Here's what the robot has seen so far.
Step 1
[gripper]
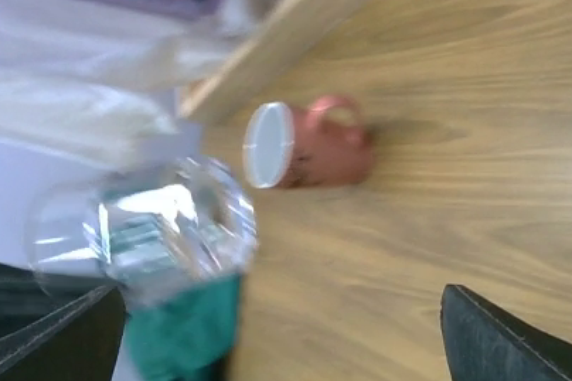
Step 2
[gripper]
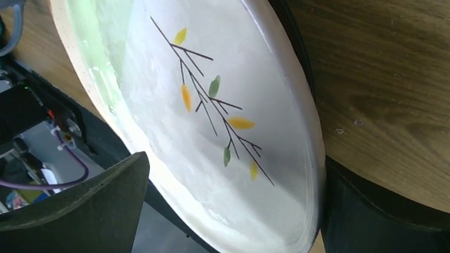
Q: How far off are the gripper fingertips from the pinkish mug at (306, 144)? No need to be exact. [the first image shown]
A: 282 mm.
